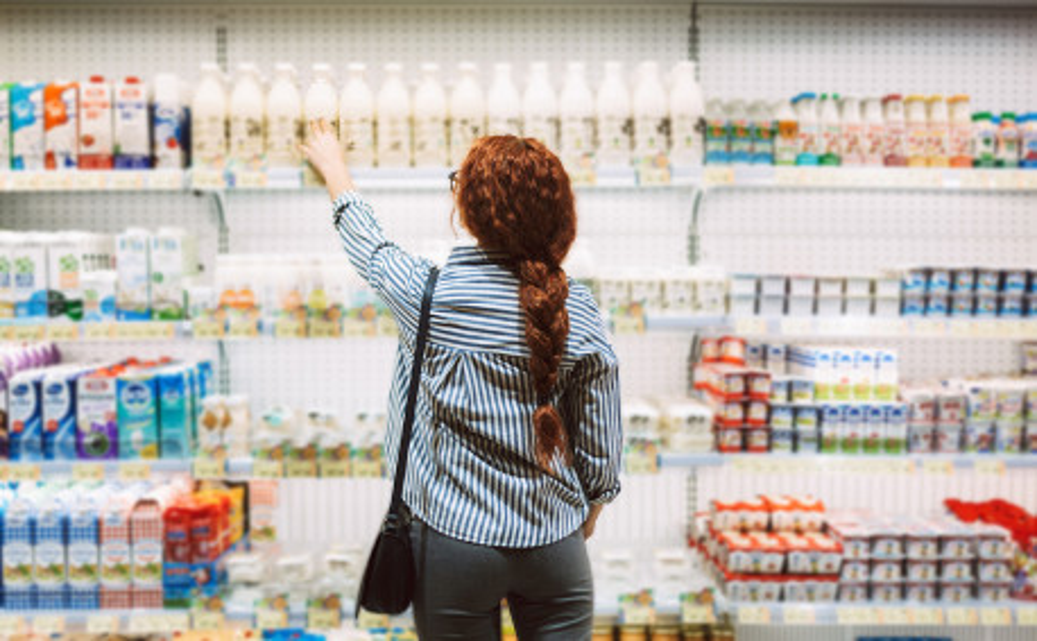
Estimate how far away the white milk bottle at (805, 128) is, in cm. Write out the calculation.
Edges: (804, 92), (809, 165)
True span ~ 24.0 cm
Span in pixels = sqrt((809 - 804)**2 + (165 - 92)**2) = 73 px
Focal length ~ 910 px
Depth = focal length * true span / span in pixels = 910 * 24.0 / 73 = 299.2 cm
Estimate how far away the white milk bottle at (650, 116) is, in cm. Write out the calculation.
Edges: (648, 60), (652, 159)
True span ~ 31.2 cm
Span in pixels = sqrt((652 - 648)**2 + (159 - 60)**2) = 99 px
Depth = focal length * true span / span in pixels = 910 * 31.2 / 99 = 286.8 cm
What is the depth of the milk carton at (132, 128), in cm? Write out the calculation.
Edges: (130, 76), (134, 169)
True span ~ 29.1 cm
Span in pixels = sqrt((134 - 130)**2 + (169 - 76)**2) = 93 px
Depth = focal length * true span / span in pixels = 910 * 29.1 / 93 = 284.7 cm
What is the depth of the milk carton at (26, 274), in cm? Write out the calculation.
Edges: (28, 232), (30, 317)
True span ~ 26.5 cm
Span in pixels = sqrt((30 - 28)**2 + (317 - 232)**2) = 85 px
Depth = focal length * true span / span in pixels = 910 * 26.5 / 85 = 283.7 cm
